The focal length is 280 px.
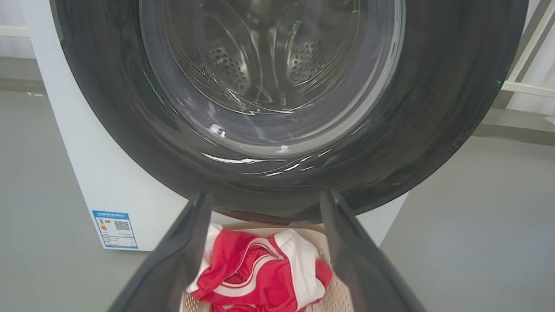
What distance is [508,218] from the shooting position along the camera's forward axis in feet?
2.691

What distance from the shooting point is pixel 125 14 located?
318mm

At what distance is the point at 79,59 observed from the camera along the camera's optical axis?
307mm

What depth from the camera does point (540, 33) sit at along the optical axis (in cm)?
106.1

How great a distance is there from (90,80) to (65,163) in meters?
0.626

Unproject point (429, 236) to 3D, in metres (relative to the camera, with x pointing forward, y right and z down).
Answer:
(0.733, 0.388, 0.206)

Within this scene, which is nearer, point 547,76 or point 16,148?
point 16,148

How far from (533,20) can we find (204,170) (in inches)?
53.50

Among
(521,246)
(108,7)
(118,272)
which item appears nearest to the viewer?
(108,7)

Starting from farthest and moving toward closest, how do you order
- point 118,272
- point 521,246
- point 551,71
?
point 551,71 > point 521,246 > point 118,272

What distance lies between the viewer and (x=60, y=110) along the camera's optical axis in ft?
1.246

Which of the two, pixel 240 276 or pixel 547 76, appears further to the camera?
pixel 547 76

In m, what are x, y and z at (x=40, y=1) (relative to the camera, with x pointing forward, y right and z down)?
(0.302, -0.280, -0.183)

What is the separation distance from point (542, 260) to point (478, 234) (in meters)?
0.149

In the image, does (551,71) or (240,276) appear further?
(551,71)

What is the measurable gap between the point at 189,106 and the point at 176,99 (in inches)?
0.81

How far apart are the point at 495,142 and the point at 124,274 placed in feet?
4.686

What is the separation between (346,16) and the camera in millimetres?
350

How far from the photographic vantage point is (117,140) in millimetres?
378

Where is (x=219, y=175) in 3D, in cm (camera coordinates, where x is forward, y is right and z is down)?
(42.0, -8.8, 2.9)

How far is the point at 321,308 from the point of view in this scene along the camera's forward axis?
0.515m

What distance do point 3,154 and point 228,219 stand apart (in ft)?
2.663

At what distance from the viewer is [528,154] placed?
3.748ft
